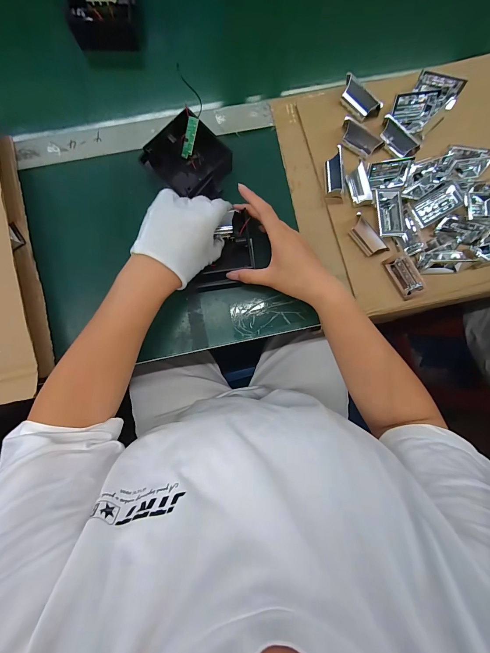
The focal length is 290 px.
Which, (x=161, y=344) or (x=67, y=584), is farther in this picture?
(x=161, y=344)

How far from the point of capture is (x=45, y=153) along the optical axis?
15.84 inches

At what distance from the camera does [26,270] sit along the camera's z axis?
1.253ft

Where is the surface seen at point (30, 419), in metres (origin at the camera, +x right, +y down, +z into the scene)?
(-0.237, 0.102, 0.316)

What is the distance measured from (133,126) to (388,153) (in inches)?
14.58

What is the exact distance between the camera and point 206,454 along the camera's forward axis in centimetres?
25.8

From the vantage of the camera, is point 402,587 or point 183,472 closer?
point 402,587

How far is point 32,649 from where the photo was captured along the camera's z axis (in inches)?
5.99

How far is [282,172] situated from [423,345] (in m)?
1.03

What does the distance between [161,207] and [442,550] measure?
0.38 meters

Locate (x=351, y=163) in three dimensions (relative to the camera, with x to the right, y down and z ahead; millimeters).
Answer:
(152, -234, 411)

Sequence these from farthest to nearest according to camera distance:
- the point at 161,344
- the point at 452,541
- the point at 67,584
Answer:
the point at 161,344 → the point at 452,541 → the point at 67,584

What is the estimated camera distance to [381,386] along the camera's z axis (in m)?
0.37

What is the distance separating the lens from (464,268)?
0.41m

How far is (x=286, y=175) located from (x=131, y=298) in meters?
0.29

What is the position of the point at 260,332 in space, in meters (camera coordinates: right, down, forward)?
(0.022, 0.009, 0.402)

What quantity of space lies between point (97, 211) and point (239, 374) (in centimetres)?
63.7

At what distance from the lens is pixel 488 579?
0.18 metres

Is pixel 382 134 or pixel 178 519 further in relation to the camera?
pixel 382 134

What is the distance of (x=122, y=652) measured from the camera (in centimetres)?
15.7

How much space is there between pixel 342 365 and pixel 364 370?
29 millimetres

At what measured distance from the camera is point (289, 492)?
8.94 inches

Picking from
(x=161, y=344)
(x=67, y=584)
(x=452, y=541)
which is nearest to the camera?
(x=67, y=584)
